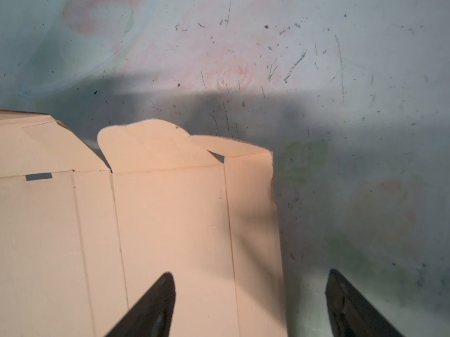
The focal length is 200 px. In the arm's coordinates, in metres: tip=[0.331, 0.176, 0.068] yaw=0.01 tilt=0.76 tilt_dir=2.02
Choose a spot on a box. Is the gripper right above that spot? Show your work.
Box: pixel (72, 231)
Spot straight below the gripper: (270, 260)
Gap right in the image ≈ -0.181 m
Gap up in the image ≈ 0.014 m
Image right, in the arm's axes = (cos(yaw), sin(yaw)) = (cos(0.01), sin(0.01)) = (1.000, 0.010)
Image up, in the arm's axes = (-sin(yaw), cos(yaw)) = (-0.010, 1.000)
Move = gap right * image right + gap up * image up = -0.181 * (1.000, 0.010) + 0.014 * (-0.010, 1.000) = (-0.181, 0.012) m
Target = tip + move = (0.331, 0.176) + (-0.181, 0.012) = (0.150, 0.188) m
Distance to move = sqrt((-0.181)^2 + 0.012^2) = 0.181 m
Lined up (within 0.02 m)? 0.181 >= 0.02, so no
